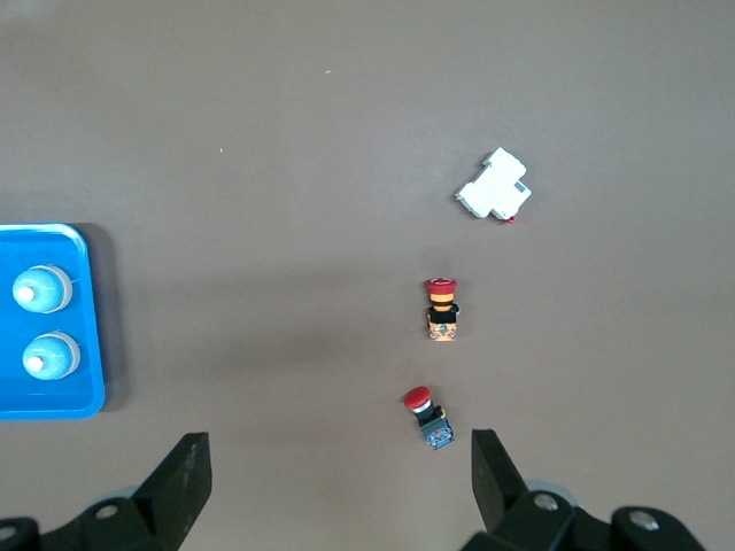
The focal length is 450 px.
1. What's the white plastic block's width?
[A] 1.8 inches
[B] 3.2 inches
B
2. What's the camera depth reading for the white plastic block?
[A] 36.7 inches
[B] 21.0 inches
B
